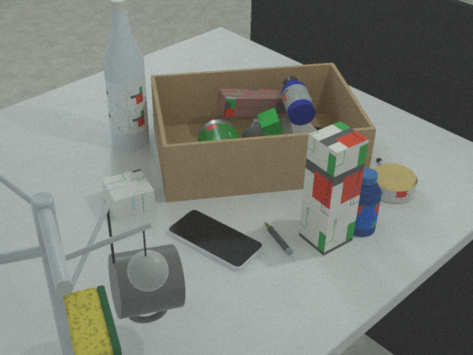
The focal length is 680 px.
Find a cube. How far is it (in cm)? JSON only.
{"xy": [270, 123], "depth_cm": 129.5}
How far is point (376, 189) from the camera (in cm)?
110.5
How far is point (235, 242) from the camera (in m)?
1.120
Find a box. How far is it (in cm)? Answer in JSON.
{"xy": [332, 186], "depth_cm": 102.6}
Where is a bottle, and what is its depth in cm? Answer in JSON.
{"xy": [125, 84], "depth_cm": 125.4}
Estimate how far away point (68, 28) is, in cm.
391.5
